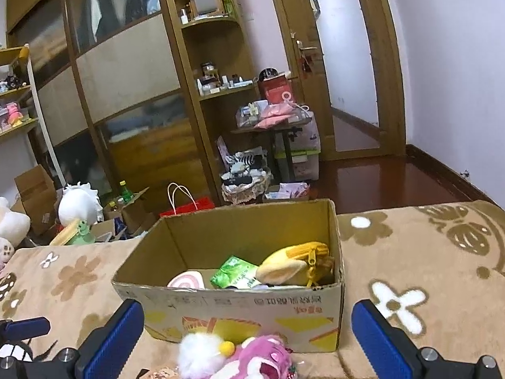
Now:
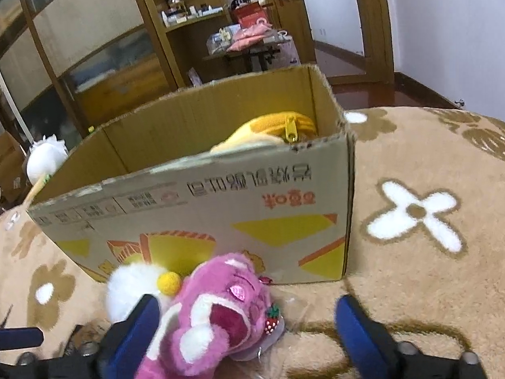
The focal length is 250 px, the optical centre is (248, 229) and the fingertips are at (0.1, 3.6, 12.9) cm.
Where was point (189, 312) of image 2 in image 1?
[246, 366]
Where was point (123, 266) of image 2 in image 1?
[191, 334]
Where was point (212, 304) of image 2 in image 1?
[261, 363]
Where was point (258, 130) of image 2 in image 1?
[290, 256]
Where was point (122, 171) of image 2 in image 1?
[177, 256]
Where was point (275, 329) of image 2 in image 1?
out of view
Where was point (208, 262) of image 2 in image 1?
[257, 338]
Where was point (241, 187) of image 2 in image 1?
[283, 303]
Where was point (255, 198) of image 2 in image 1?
[289, 308]
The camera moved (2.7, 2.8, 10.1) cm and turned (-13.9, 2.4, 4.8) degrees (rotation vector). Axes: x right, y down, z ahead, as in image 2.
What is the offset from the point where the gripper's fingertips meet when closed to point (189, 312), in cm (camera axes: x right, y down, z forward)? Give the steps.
Same point in image 1: (246, 366)
Lens distortion: too large to triangulate
Estimated depth ≈ 11.9 cm
Right of the camera ≈ -3.0 cm
Down from the camera ≈ 4.1 cm
Offset = (right, down, depth) − fingertips = (-3.0, 4.1, 11.9) − (0.1, 3.6, 12.9) = (-3.1, 0.5, -1.0) cm
Would closing now pinch that exact spot? maybe
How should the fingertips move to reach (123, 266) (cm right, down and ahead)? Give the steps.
Same point in image 1: (191, 334)
Lens distortion: too large to triangulate
Estimated depth ≈ 16.7 cm
Right of the camera ≈ -9.2 cm
Down from the camera ≈ 2.7 cm
Offset = (right, down, depth) − fingertips = (-9.2, 2.7, 16.7) − (0.1, 3.6, 12.9) = (-9.3, -0.9, 3.8) cm
Would closing now pinch that exact spot? no
